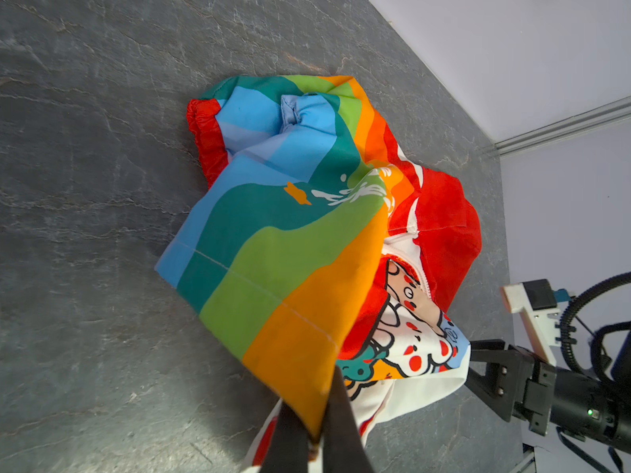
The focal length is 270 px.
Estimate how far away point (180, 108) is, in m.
0.218
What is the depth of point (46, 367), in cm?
15.2
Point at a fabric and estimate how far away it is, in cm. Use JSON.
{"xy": [337, 167], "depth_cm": 24.0}
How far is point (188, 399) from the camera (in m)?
0.195
